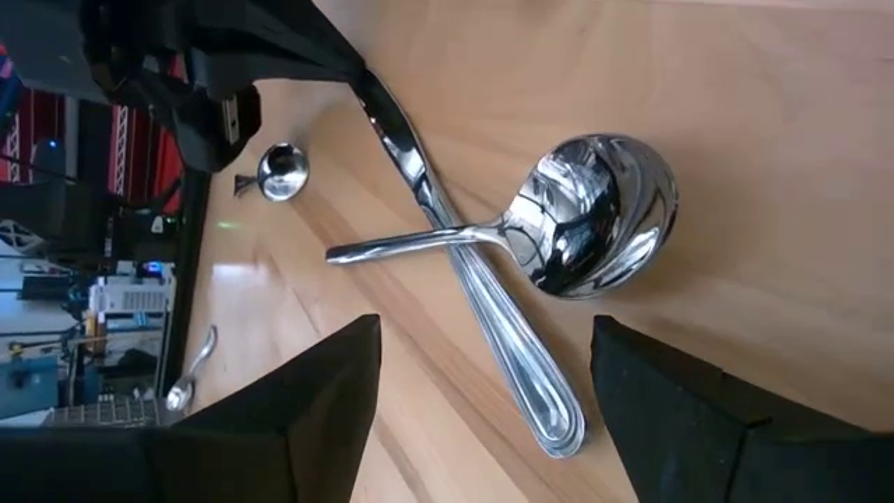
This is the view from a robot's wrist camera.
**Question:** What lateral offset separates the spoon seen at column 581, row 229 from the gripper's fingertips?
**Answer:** Right by 0.017 metres.

